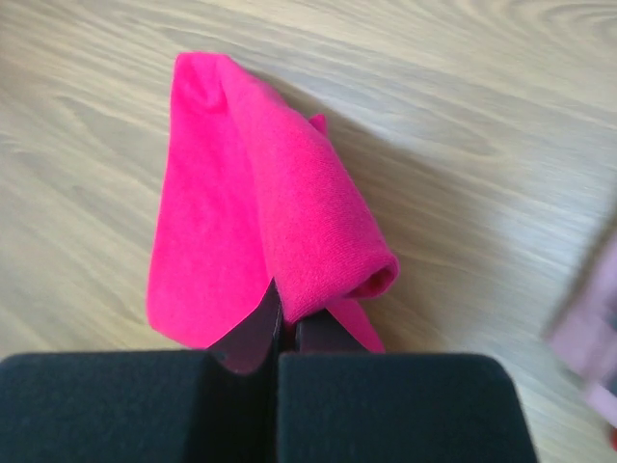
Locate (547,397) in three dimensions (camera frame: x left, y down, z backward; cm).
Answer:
(-14.0, 9.8, -22.2)

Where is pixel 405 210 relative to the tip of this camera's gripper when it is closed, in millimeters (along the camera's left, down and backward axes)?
(-67, -34, -96)

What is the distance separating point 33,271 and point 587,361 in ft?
1.624

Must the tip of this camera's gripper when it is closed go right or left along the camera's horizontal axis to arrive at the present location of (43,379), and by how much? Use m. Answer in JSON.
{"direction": "left", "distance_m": 0.017}

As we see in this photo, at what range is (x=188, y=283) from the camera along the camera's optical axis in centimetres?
28.6

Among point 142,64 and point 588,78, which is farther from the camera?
point 142,64

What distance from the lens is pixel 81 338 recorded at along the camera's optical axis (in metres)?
0.385

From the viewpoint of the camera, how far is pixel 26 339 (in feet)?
1.390

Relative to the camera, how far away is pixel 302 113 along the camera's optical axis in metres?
0.266

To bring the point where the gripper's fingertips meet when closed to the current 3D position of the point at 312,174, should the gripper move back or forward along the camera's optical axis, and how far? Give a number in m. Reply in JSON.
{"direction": "back", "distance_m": 0.026}

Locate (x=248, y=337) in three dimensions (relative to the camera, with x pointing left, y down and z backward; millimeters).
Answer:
(14, 24, -87)

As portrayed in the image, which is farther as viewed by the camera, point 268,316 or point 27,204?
point 27,204

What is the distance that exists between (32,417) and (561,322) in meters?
0.246

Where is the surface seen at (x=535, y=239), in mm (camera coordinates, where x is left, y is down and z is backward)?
(-130, 4, -217)

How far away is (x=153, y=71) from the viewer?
31.5cm

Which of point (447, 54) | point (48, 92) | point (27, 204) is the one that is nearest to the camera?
point (447, 54)

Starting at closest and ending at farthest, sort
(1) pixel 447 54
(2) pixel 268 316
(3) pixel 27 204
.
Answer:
(2) pixel 268 316 < (1) pixel 447 54 < (3) pixel 27 204

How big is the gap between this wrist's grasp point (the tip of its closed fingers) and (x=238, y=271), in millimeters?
126

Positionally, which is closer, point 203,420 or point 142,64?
point 203,420

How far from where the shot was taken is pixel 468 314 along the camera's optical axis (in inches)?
9.27

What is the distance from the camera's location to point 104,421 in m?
0.030

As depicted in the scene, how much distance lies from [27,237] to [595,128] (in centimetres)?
50.7

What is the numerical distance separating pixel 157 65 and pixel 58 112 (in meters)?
0.133

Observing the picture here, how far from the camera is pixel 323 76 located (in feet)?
0.846

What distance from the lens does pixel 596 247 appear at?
206 millimetres

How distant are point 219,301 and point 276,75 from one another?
167 mm

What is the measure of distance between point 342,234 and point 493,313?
168mm
